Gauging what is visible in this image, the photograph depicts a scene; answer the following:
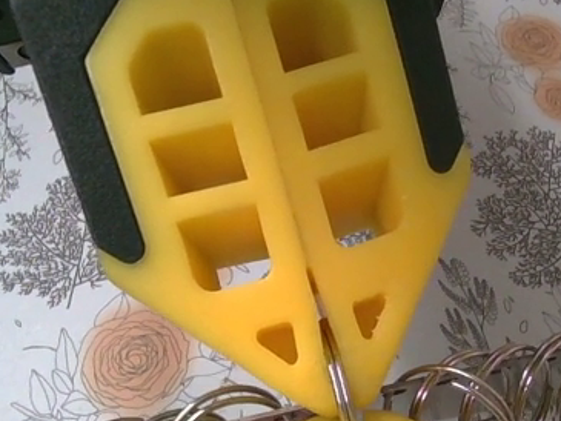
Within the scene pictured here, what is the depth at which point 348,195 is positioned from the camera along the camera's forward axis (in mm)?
88

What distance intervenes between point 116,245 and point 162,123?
0.054 feet

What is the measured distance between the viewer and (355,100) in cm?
8.5

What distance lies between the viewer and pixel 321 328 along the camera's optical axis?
0.083m

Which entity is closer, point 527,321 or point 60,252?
point 527,321

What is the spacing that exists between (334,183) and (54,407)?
0.581 feet

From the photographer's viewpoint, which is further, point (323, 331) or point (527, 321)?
point (527, 321)

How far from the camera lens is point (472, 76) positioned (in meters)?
0.299

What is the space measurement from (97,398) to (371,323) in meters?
0.164

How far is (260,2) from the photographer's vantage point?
7.9 centimetres

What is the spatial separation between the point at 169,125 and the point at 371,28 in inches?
1.17

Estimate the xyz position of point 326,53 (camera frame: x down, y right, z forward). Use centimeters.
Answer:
(-2.3, 0.7, 8.8)

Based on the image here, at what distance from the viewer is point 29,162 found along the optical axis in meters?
0.275

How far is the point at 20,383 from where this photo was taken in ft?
0.734

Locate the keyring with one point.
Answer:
[338, 386]

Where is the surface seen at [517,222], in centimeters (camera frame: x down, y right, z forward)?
(0.5, 10.3, 25.3)

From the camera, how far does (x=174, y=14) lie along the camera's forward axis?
0.079 metres

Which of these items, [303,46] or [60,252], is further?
[60,252]
